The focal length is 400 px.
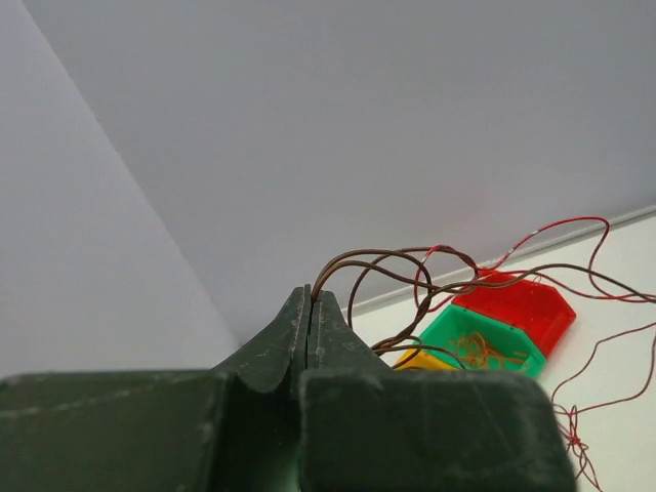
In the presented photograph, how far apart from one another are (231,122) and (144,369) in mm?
418

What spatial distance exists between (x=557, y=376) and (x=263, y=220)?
0.591m

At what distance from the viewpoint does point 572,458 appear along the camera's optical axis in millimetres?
553

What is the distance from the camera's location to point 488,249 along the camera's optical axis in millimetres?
930

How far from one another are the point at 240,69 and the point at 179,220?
30.3cm

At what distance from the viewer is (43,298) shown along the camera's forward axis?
1.341ft

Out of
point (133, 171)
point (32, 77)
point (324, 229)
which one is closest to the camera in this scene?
point (32, 77)

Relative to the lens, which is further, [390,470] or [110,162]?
[110,162]

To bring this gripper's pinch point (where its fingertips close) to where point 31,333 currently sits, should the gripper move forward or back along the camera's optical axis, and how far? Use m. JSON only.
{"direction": "forward", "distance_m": 0.229}

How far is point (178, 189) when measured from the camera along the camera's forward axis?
2.417 ft

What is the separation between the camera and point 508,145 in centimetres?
79.2

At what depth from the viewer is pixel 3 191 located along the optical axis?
1.317 feet

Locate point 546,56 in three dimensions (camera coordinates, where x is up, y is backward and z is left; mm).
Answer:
(348, -709, -385)

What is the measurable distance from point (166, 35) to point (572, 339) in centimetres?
83.7

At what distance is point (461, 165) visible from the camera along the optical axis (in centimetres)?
80.1

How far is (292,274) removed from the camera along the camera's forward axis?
0.881 m

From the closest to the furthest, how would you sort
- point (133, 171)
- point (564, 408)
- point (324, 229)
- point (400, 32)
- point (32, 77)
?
point (32, 77) → point (564, 408) → point (400, 32) → point (133, 171) → point (324, 229)

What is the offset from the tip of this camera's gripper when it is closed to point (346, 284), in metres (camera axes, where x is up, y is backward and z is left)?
(-0.058, -0.768, -0.042)

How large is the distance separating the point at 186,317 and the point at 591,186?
0.893m

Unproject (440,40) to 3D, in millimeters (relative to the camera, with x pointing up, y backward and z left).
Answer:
(355, -668, -183)

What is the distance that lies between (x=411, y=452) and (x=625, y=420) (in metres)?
0.722

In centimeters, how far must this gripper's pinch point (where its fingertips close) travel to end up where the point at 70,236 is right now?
45.7

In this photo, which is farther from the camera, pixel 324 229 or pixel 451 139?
pixel 324 229

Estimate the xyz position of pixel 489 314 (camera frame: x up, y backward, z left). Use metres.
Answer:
(-0.124, -0.796, -0.315)

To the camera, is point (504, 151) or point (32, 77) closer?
point (32, 77)

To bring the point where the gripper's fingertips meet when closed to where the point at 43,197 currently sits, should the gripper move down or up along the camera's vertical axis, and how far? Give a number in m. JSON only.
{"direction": "up", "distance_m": 0.079}

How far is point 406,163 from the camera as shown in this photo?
0.780 metres
